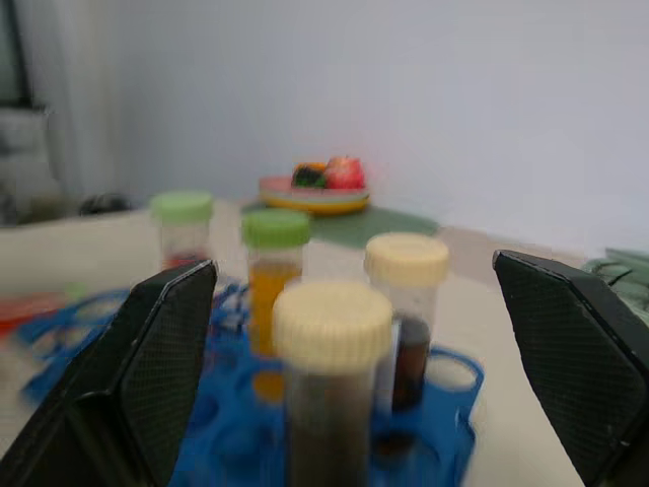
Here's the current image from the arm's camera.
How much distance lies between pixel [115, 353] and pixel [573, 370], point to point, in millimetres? 76 millimetres
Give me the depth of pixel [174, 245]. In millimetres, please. 245 millimetres
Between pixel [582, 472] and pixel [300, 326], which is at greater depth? pixel [300, 326]
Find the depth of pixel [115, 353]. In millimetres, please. 60 millimetres
